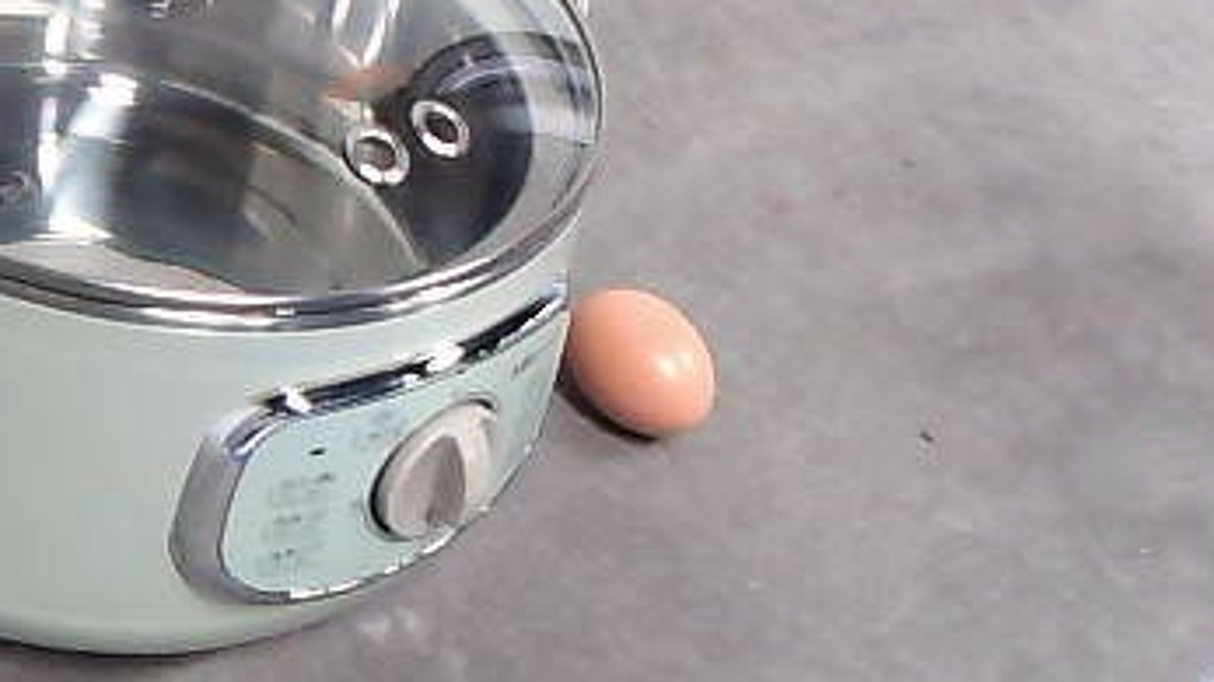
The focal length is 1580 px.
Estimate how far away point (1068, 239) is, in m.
0.71
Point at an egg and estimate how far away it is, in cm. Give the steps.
Location: (641, 365)
Opposite edges: (630, 432), (653, 294)
Apparent span = √((653 − 630)² + (432 − 294)²) = 140 px
Actual span ≈ 5.0 cm
Distance from the camera = focal length × actual span / apparent span = 1580 × 5.0 / 140 = 56.4 cm
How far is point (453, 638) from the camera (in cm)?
47.2
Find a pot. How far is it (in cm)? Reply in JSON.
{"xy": [106, 145], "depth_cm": 49.5}
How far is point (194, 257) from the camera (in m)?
0.52
